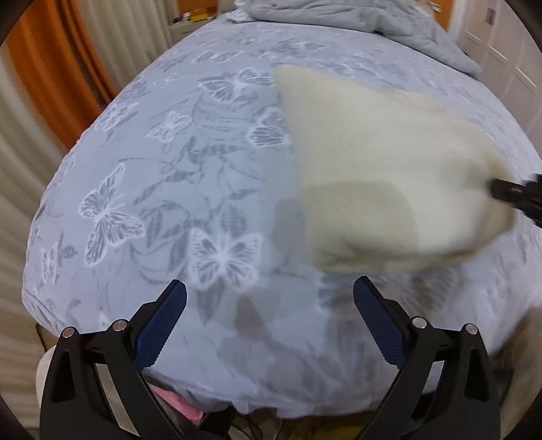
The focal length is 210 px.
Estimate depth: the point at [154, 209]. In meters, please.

That's 0.202 meters.

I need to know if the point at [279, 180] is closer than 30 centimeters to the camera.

Yes.

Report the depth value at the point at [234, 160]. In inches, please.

I'd estimate 9.0 inches.

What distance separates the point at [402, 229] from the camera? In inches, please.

That's 4.2 inches.

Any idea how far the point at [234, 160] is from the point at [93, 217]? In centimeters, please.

roughly 19.6 centimeters

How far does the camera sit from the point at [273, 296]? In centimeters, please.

Somewhere near 16.3 centimeters.

